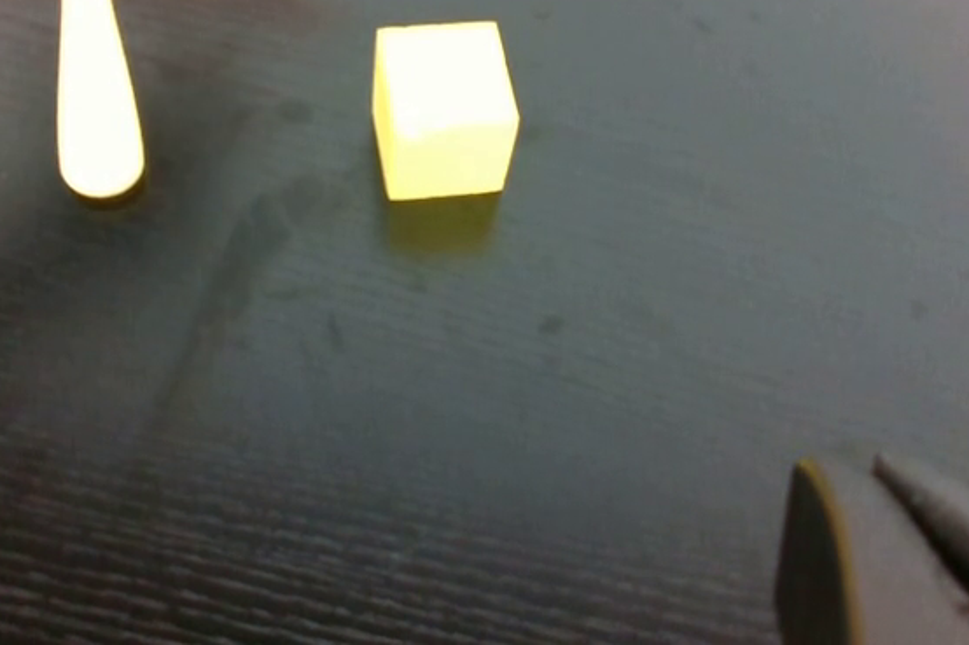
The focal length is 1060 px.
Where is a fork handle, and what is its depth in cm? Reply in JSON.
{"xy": [102, 163], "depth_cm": 30.2}
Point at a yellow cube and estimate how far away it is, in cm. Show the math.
Position in the image: (443, 102)
Edges: (438, 24), (452, 195)
Apparent size = sqrt((452 - 438)**2 + (195 - 24)**2) = 172 px
True size ~ 5.0 cm
Distance from the camera = focal length * true size / apparent size = 1060 * 5.0 / 172 = 30.8 cm
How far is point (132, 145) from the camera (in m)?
0.308
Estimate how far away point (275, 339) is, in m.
0.291
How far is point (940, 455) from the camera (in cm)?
29.7
